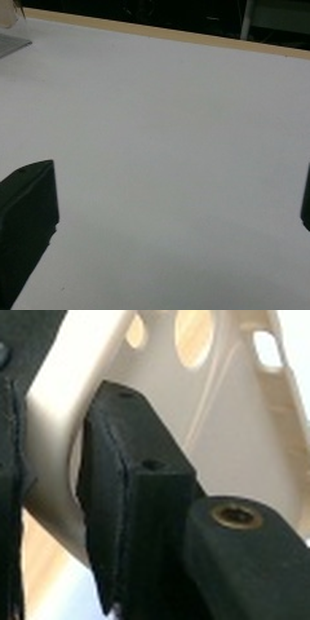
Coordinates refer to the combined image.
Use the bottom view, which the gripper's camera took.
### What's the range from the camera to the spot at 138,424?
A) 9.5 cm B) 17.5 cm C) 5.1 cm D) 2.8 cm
A

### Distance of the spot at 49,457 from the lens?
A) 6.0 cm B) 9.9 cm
B

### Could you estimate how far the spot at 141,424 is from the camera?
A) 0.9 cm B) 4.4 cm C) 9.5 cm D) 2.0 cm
C

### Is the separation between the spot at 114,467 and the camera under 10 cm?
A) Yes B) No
A

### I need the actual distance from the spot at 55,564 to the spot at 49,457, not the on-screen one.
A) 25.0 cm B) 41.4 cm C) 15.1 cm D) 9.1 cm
A

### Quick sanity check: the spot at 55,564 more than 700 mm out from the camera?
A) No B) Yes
A

